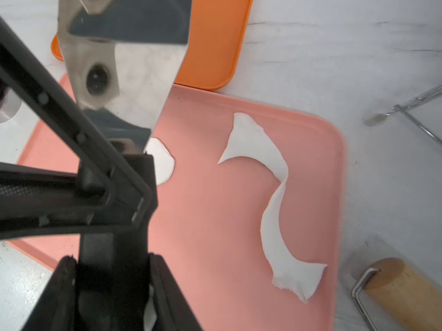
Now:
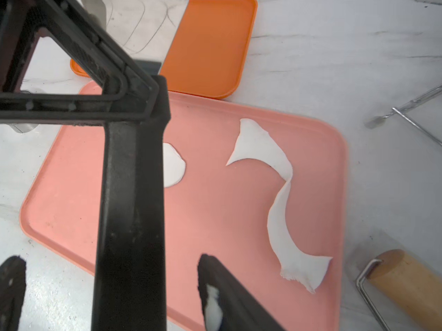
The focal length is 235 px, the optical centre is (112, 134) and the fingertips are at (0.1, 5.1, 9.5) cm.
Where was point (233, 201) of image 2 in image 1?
[225, 203]
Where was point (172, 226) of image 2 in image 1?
[160, 230]
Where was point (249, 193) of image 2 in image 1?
[242, 195]
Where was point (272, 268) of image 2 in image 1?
[264, 275]
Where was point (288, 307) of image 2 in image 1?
[280, 318]
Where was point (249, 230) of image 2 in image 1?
[241, 234]
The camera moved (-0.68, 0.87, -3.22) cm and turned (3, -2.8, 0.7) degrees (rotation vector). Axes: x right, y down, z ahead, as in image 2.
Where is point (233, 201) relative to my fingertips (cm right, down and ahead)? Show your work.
Match in image 1: (225, 203)
Lens distortion: small
Corrected for the turn = (225, 203) rotated by (-3, 2.8, -0.7) degrees = (243, 217)
Parallax in y = 217 - 201 = 16 px
Pixels from centre = 217 - 134 = 83 px
Depth = (focal length × move down - pixels from centre × move ahead) / parallax = (235 × 0.87 - 83 × (-3.22)) / 16 = (204.45 - (-267.26)) / 16 = 471.71 / 16 = 29.5 cm
Right of the camera ≈ 15.4 cm
Down from the camera ≈ 7.8 cm
Offset = (right, down, depth) - fingertips = (15.4, 7.8, 29.5) - (0.1, 5.1, 9.5) = (15.3, 2.7, 20.0) cm
Between the fingers? no
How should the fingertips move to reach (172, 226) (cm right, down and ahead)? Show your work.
Match in image 1: (160, 230)
Lens distortion: small
Corrected for the turn = (160, 230) rotated by (-3, 2.8, -0.7) degrees = (175, 245)
Parallax in y = 245 - 226 = 19 px
Pixels from centre = 245 - 134 = 111 px
Depth = (focal length × move down - pixels from centre × move ahead) / parallax = (235 × 0.87 - 111 × (-3.22)) / 19 = (204.45 - (-357.42)) / 19 = 561.87 / 19 = 29.6 cm
Right of the camera ≈ 7.6 cm
Down from the camera ≈ 10.8 cm
Offset = (right, down, depth) - fingertips = (7.6, 10.8, 29.6) - (0.1, 5.1, 9.5) = (7.5, 5.7, 20.1) cm
Between the fingers? no
